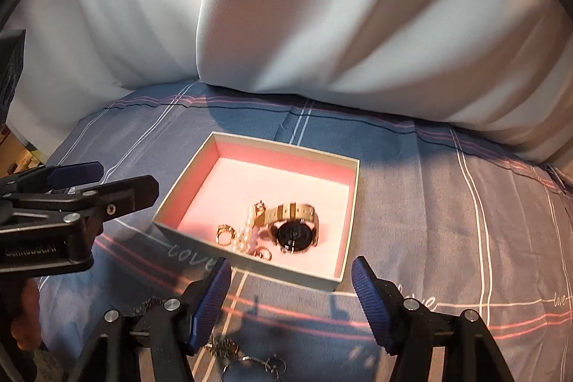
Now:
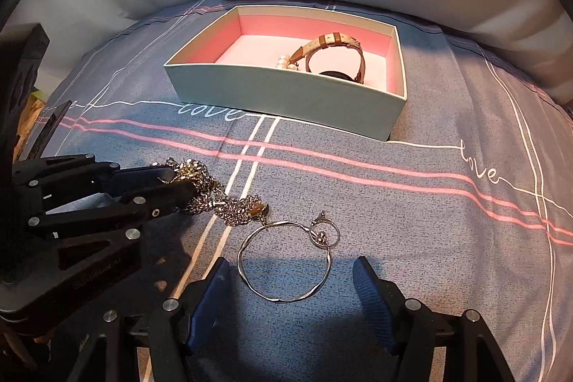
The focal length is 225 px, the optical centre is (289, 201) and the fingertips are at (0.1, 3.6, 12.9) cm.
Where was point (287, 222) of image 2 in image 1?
[251, 358]
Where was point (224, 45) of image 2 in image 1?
[203, 174]
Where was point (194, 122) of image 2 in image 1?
[181, 268]
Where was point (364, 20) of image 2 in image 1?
[329, 156]
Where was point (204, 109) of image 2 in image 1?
[189, 255]
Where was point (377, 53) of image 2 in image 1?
[340, 181]
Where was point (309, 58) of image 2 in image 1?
[270, 227]
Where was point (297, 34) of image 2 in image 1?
[269, 163]
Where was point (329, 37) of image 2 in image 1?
[286, 211]
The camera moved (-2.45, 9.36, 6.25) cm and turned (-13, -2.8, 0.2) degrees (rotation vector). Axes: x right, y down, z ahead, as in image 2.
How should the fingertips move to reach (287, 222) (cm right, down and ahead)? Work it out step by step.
Match in image 1: (251, 358)
Lens distortion: too large to triangulate
Estimated depth ~ 14.2 cm
Right of the camera = (x - centre x) * depth / focal length = (287 - 289) * 14.2 / 225 = -0.1 cm
Down from the camera = (y - centre y) * depth / focal length = (222 - 201) * 14.2 / 225 = 1.3 cm
From the fingertips = (right, down, depth) - fingertips = (-0.1, 1.3, 14.2) - (0.1, 3.6, 12.9) = (-0.2, -2.3, 1.3) cm
Between the fingers? no
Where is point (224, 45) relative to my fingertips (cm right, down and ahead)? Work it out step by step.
Match in image 1: (203, 174)
Lens distortion: too large to triangulate
Estimated depth ~ 22.3 cm
Right of the camera ~ -8.1 cm
Down from the camera ~ -19.4 cm
From the fingertips = (right, down, depth) - fingertips = (-8.1, -19.4, 22.3) - (0.1, 3.6, 12.9) = (-8.2, -23.0, 9.4) cm
Between the fingers? no
